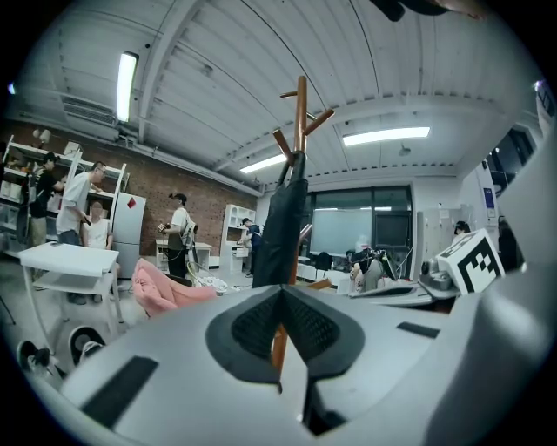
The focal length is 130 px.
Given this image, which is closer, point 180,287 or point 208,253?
point 180,287

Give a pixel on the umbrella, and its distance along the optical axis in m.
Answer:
[283, 218], 0.208 m

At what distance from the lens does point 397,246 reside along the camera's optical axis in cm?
223.3

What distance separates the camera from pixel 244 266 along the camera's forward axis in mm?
3476

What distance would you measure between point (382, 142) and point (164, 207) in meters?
4.208

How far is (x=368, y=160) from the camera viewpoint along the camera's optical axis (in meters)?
2.167

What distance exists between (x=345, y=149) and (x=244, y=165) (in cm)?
220.0

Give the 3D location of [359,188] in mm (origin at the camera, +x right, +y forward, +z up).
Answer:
(2043, 2900, 859)

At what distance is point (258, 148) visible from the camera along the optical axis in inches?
80.49

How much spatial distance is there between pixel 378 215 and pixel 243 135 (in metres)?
3.231

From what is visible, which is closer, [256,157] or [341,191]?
[256,157]

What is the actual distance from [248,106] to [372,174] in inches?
106.65

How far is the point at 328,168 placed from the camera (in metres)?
2.746

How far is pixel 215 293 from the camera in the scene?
102.5 centimetres

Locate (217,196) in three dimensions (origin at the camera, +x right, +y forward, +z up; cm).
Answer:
(-153.7, 318.0, 68.8)

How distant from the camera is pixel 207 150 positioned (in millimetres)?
2332

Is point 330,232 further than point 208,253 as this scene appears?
Yes

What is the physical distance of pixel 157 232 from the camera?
83.10 inches
